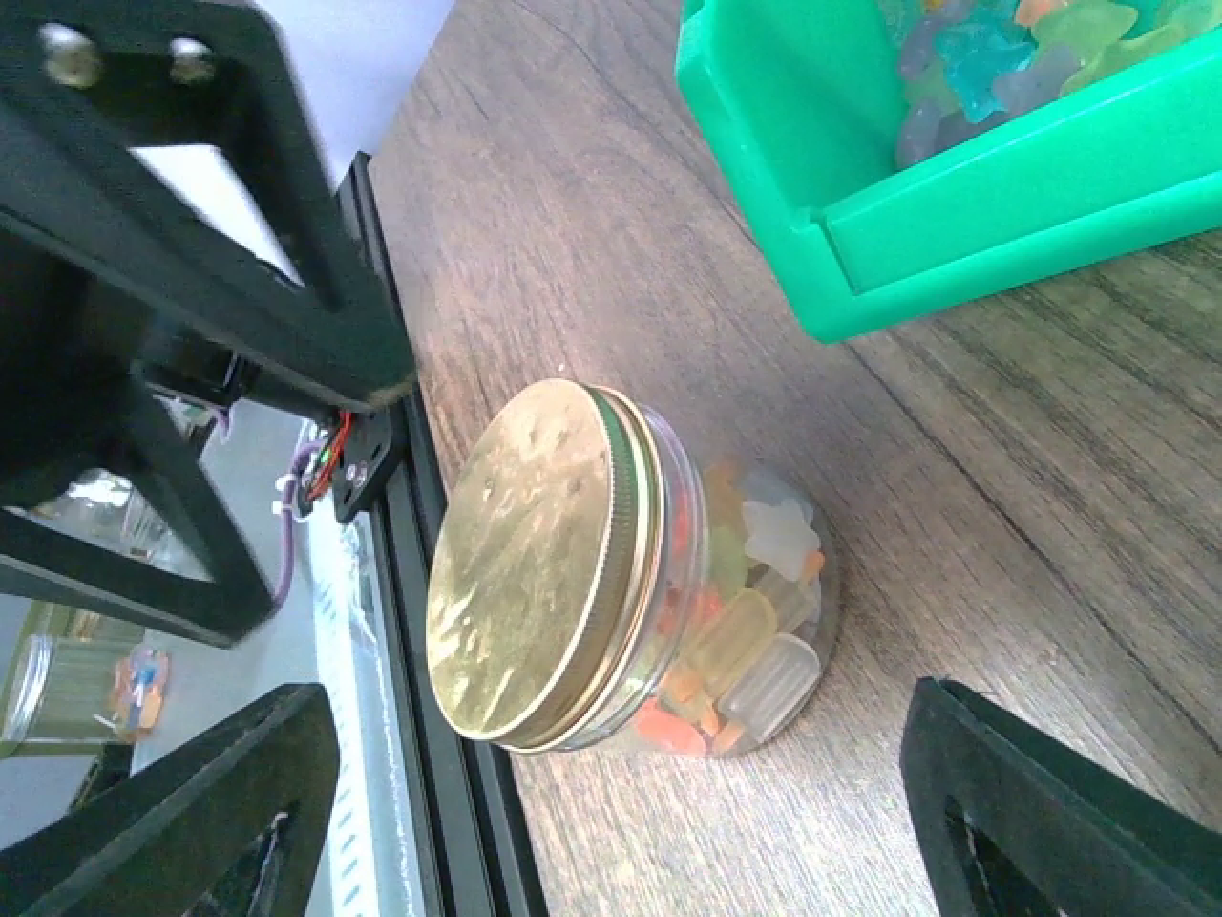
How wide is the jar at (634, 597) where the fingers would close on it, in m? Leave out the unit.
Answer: 0.102
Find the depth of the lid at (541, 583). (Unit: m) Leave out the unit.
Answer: 0.155
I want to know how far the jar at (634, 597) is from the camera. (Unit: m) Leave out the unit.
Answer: 0.140
